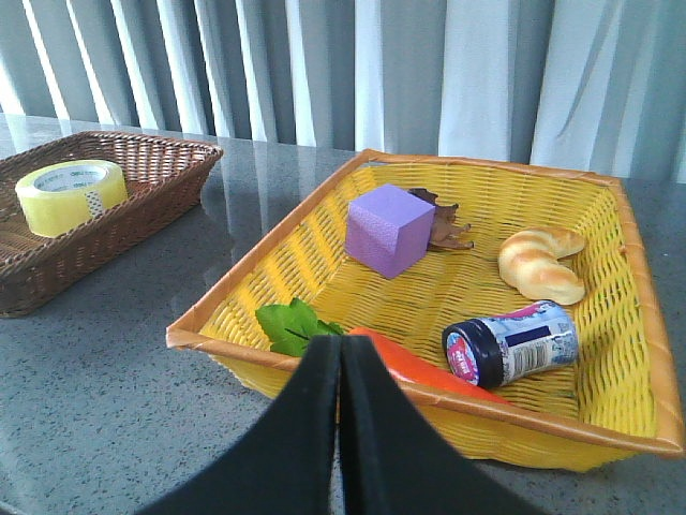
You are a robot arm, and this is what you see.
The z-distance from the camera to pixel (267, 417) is 7.9 centimetres.
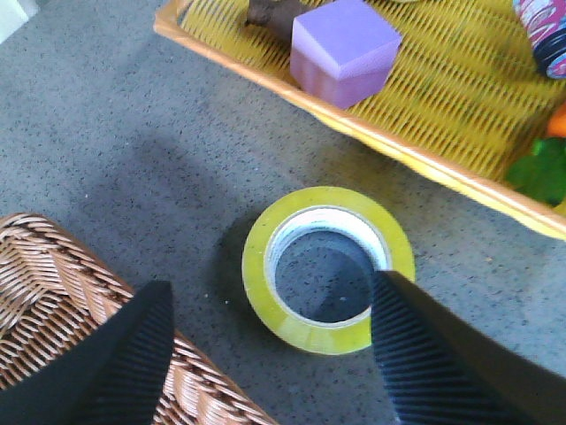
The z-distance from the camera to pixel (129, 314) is 9.2 centimetres.
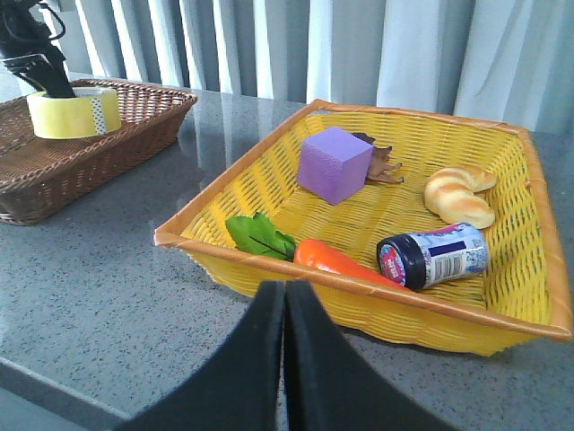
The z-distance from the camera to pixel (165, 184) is 56.1 centimetres.
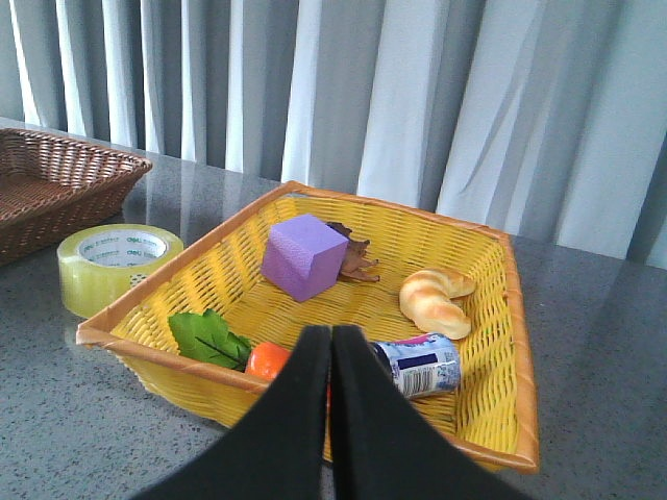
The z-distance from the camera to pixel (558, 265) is 70.4 centimetres.
